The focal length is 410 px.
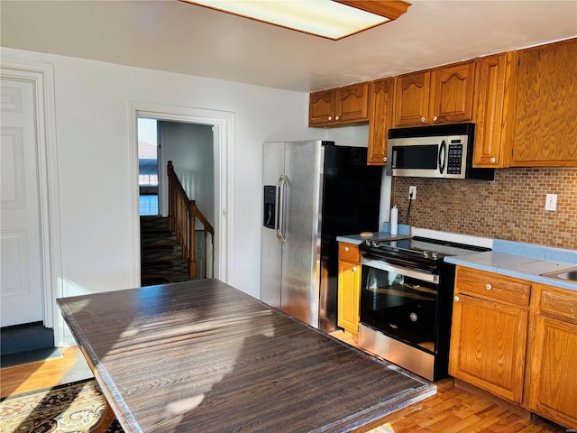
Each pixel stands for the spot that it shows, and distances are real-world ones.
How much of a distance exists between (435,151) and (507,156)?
50 centimetres

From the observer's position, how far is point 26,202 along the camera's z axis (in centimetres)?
332

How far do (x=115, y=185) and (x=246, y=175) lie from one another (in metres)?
1.25

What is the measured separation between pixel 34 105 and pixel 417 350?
3470 millimetres

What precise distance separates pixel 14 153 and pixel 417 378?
335cm

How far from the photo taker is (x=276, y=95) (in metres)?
4.22

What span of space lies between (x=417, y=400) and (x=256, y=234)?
3.12m

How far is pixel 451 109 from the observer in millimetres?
3004

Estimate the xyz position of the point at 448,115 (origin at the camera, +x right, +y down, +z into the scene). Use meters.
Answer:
(1.17, -0.74, 3.03)

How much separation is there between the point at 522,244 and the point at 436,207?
2.53 feet

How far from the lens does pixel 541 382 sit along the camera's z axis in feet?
7.72

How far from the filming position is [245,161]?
4.11 metres

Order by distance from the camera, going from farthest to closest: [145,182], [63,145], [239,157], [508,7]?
[145,182] > [239,157] > [63,145] > [508,7]

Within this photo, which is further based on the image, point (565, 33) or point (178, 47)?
point (178, 47)

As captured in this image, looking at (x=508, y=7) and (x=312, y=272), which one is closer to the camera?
(x=508, y=7)

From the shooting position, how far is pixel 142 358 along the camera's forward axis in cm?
143

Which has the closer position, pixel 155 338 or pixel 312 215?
pixel 155 338

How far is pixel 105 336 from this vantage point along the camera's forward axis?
160 cm

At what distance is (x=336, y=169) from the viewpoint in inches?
142

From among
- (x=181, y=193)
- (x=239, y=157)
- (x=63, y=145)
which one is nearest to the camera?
(x=63, y=145)

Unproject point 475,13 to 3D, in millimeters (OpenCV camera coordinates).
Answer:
(951, -1029, 2098)

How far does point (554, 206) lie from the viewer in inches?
108

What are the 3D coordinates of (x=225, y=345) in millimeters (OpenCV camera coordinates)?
(-234, 480, 1542)
